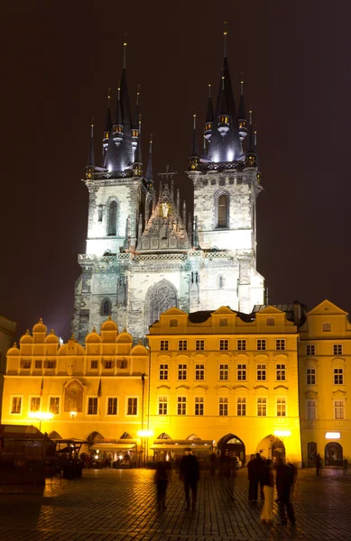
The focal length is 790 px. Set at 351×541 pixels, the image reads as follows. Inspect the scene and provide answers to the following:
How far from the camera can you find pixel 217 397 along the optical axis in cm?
5572

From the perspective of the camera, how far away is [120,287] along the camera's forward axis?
78.8 meters

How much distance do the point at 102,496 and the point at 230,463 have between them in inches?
406

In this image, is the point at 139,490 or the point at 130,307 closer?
the point at 139,490

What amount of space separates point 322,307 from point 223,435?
11788mm

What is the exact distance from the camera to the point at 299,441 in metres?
53.1

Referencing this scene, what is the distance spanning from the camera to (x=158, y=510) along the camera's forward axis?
20406 mm

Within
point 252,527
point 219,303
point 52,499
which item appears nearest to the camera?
point 252,527

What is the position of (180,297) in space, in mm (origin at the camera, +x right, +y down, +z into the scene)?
(443, 2611, 77938)

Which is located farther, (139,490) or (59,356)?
(59,356)

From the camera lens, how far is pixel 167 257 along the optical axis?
79.8 m

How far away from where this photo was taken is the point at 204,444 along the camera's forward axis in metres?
50.4

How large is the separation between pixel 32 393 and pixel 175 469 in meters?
15.9

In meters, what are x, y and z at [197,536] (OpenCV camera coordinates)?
(0.43, 5.26, 15.72)

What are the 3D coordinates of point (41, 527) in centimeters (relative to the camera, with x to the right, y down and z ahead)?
(-280, 539, 1669)

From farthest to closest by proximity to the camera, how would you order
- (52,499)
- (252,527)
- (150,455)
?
(150,455)
(52,499)
(252,527)

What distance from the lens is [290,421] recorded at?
54031mm

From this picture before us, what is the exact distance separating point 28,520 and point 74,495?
776 centimetres

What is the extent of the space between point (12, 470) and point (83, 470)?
62.6 ft

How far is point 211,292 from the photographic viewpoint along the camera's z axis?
3071 inches

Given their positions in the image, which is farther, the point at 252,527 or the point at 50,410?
the point at 50,410

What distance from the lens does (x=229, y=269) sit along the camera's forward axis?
78562mm

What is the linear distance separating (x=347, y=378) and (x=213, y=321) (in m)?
10.3
